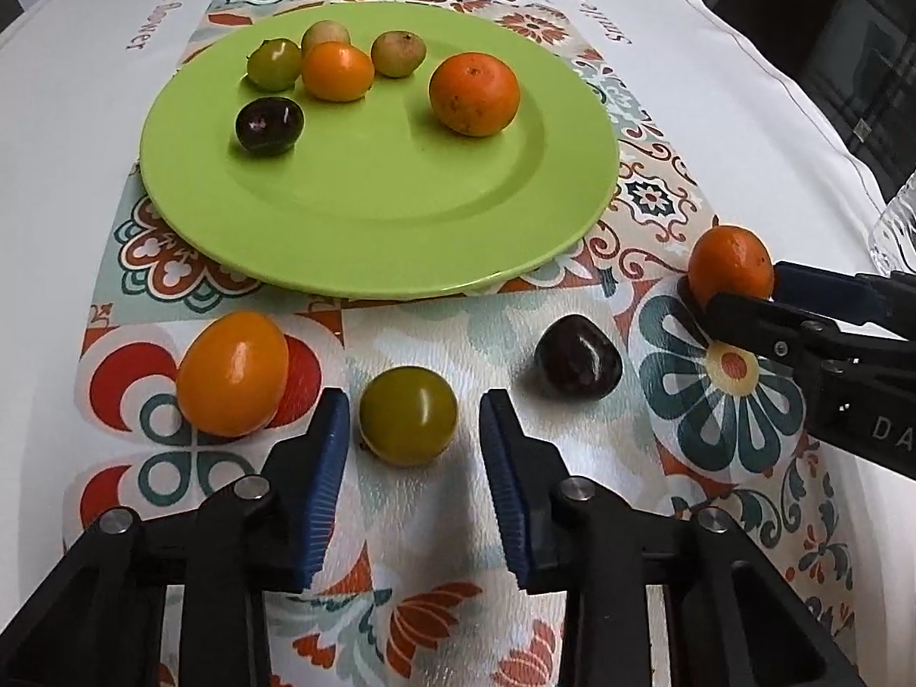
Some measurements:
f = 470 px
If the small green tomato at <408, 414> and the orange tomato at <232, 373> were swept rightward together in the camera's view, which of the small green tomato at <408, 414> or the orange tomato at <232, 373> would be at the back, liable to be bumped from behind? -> the orange tomato
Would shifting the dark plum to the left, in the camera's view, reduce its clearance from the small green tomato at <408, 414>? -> yes
